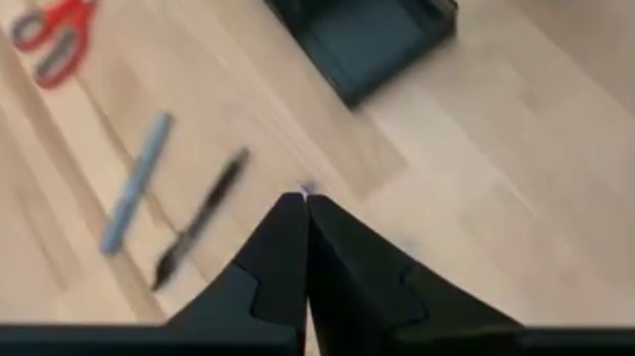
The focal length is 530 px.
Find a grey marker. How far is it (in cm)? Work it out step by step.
Position in the image: (137, 184)
Endpoints: (106, 252), (166, 112)
Size in pixels = sqrt((166 - 106)^2 + (252 - 112)^2) = 152 px
Actual size: about 13.4 cm
Distance = focal length * actual size / size in pixels = 530 * 13.4 / 152 = 46.7 cm
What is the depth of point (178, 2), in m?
0.502
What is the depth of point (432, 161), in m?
0.402
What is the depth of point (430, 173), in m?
0.400
